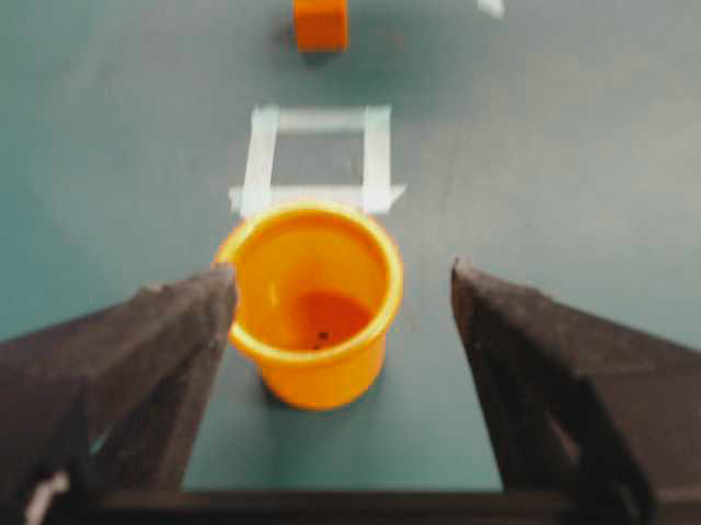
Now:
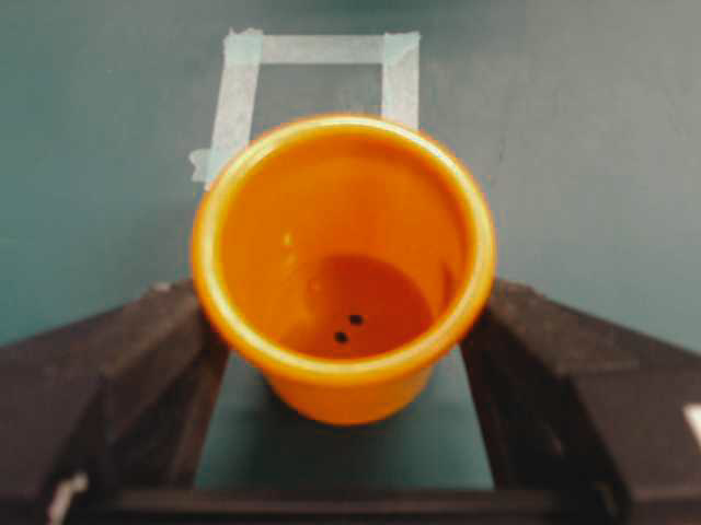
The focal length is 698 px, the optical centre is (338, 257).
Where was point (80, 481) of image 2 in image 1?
on the gripper
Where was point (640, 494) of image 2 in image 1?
on the gripper
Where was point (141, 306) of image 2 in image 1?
on the gripper
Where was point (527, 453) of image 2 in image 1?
on the gripper
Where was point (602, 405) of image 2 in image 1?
on the gripper
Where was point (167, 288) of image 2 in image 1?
on the gripper
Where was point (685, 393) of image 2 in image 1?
on the gripper
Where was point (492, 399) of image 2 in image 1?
on the gripper
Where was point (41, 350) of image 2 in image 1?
on the gripper
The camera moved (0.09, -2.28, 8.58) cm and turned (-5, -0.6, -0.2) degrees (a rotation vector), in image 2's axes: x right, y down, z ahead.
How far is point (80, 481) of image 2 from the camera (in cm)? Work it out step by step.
In image 1: it moves with the camera, so can't triangulate
Depth ≈ 9.1 cm
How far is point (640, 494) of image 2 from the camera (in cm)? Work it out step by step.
In image 1: it moves with the camera, so can't triangulate
Depth ≈ 8.5 cm
